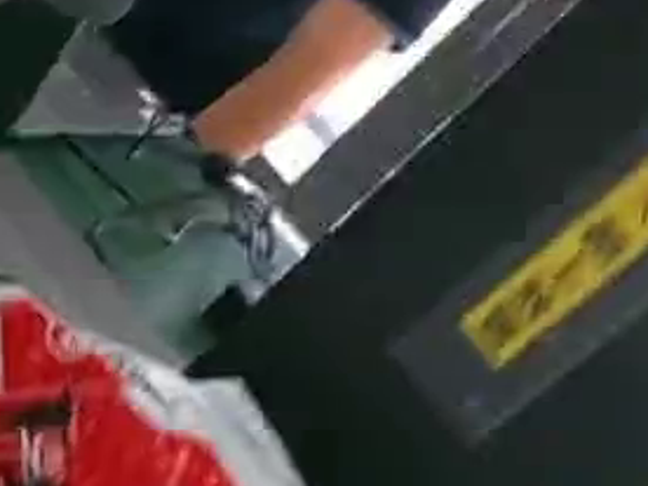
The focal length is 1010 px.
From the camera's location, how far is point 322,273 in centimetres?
41.9

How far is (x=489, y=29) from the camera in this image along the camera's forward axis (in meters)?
3.511

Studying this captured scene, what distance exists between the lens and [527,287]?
0.392m

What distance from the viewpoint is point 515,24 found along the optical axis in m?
3.481

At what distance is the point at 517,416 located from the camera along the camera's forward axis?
39.7 cm

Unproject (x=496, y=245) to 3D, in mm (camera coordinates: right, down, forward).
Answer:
(66, 1, 395)

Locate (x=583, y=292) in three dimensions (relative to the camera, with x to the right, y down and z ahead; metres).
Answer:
(0.097, 0.018, 0.386)

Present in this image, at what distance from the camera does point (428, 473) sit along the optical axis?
0.409 meters

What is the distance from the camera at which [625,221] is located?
0.380 m

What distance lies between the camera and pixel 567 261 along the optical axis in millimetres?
387

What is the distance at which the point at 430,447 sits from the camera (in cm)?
40.8

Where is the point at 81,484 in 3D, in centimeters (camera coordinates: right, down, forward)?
(-5.0, 5.0, 20.6)
